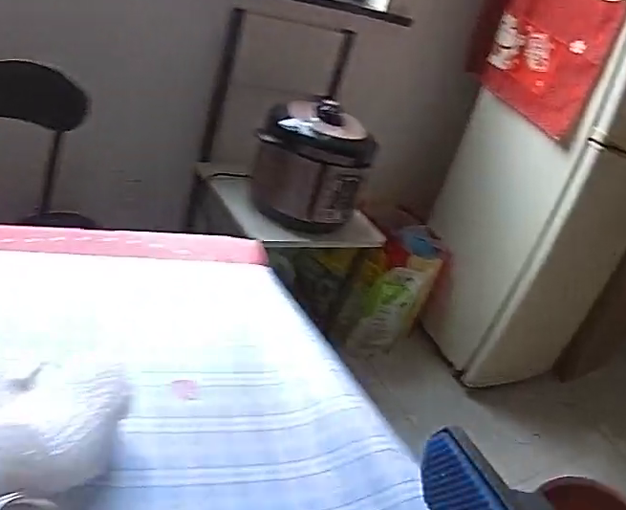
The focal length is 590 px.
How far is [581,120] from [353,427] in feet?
4.168

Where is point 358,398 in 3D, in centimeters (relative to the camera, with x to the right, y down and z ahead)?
(4.3, 12.4, 50.7)

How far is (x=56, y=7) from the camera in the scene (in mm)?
1153

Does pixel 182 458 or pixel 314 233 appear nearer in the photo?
pixel 182 458

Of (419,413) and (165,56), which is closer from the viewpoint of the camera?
(165,56)

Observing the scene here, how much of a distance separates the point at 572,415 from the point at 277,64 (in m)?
1.513

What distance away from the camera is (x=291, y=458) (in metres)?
0.456

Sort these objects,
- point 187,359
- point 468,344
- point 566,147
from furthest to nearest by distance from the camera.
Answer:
point 468,344
point 566,147
point 187,359

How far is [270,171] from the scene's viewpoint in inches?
53.22

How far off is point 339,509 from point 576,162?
4.294ft

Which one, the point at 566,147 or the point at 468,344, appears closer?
the point at 566,147

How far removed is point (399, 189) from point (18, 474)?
1.801 m

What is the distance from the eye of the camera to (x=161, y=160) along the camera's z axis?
1.534 metres

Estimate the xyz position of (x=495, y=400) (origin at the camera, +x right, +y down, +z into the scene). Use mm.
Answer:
(610, 459, 1823)

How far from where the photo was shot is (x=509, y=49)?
1598 mm

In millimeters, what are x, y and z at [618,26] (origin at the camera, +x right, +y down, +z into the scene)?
(813, -572, 1288)

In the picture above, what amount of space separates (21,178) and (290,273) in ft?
2.539

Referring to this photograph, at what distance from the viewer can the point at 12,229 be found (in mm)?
583

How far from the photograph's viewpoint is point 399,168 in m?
1.954

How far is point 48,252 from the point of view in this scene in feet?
1.881

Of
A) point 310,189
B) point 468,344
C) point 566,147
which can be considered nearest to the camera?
point 310,189

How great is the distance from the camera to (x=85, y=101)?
0.959m

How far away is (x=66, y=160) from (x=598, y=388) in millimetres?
2050
